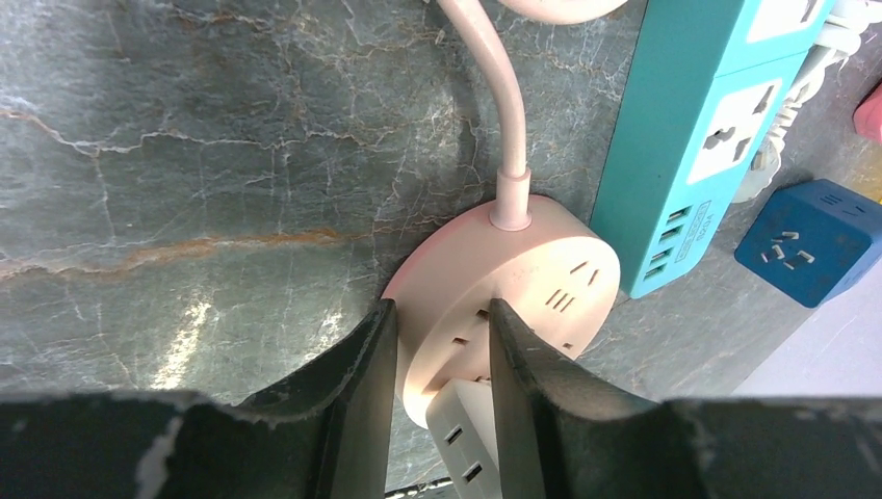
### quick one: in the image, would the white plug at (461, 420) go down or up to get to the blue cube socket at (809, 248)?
Up

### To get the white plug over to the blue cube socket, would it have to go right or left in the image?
Right

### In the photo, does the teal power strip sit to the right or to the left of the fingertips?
Right

